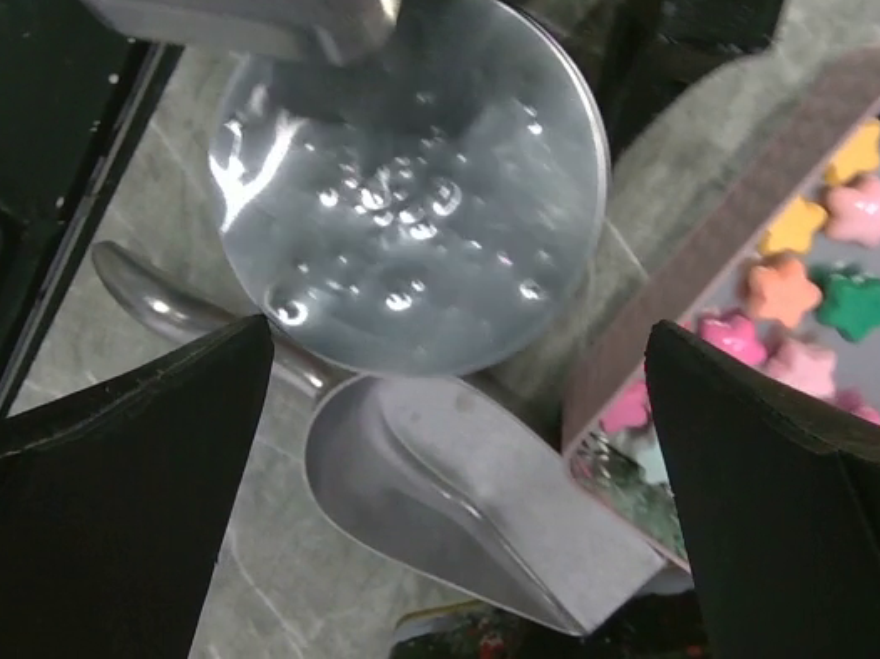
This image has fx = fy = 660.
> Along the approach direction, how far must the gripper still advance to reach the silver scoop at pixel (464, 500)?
0.7 inches
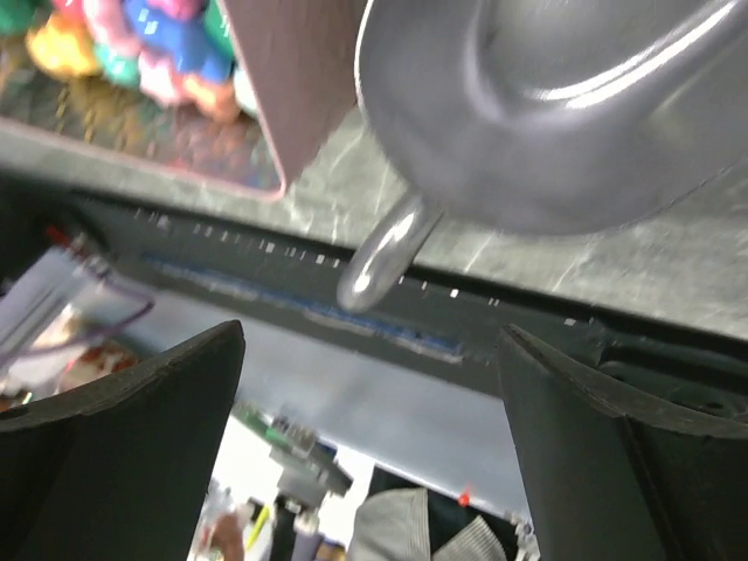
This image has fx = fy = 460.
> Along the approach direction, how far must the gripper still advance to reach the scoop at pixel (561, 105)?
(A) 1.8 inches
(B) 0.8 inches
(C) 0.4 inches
A
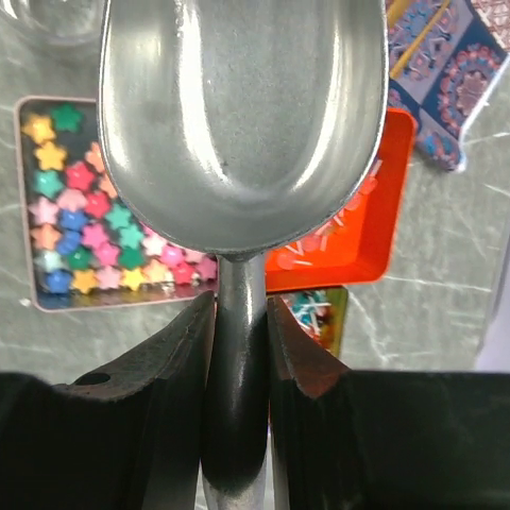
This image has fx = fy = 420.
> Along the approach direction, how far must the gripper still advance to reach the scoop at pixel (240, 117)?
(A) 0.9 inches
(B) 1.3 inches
B
